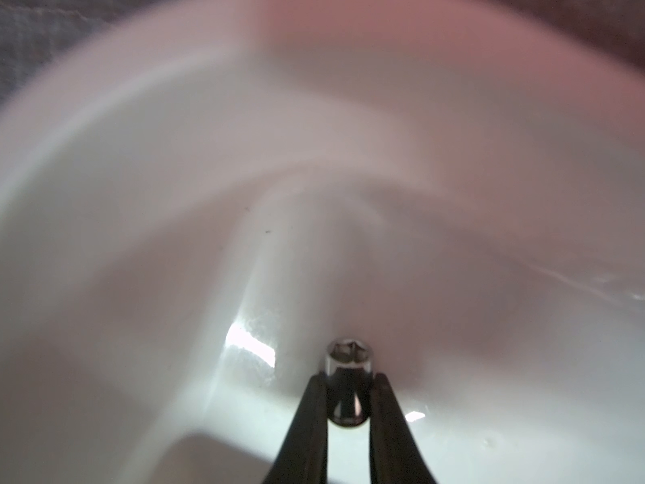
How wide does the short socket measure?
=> 14 mm.
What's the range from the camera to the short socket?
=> 90 mm.
